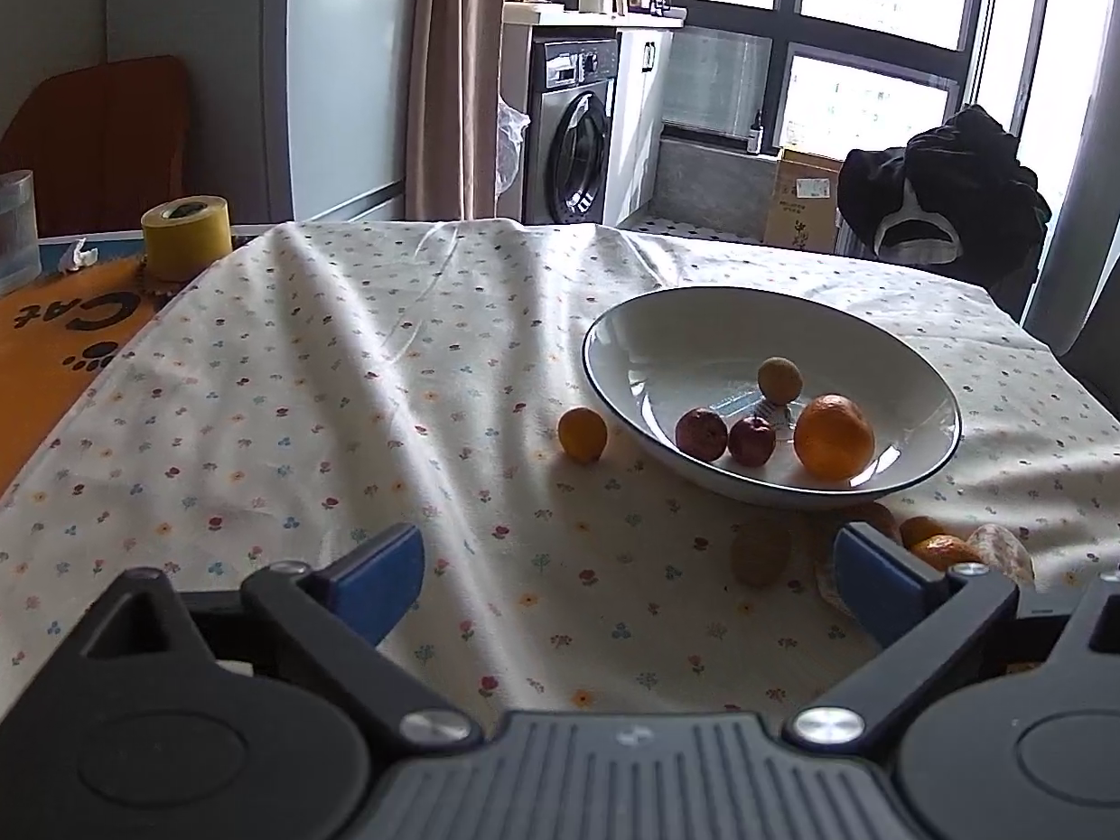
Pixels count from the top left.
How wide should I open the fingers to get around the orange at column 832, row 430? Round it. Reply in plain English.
It's about 4 cm across.
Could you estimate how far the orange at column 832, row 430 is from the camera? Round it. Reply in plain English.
31 cm or so.
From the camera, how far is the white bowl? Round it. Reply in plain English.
Roughly 40 cm.
